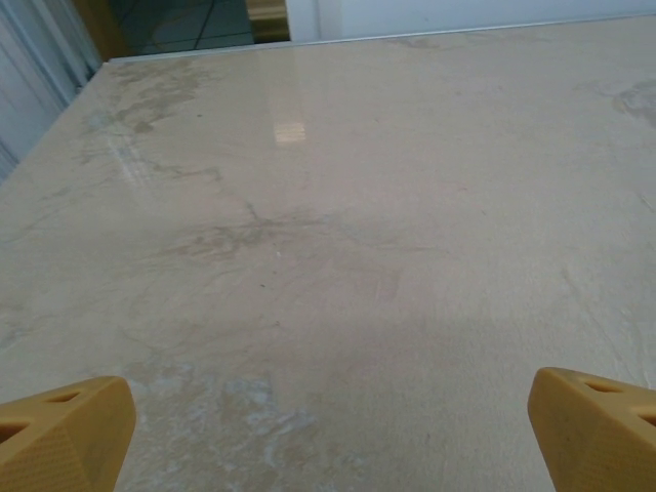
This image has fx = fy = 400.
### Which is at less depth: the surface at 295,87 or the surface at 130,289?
the surface at 130,289

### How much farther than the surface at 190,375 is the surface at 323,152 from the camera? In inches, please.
3.9 inches

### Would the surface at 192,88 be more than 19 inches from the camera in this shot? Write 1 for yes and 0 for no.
0

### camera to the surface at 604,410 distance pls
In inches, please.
2.7 inches

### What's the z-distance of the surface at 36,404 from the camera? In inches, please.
3.0 inches

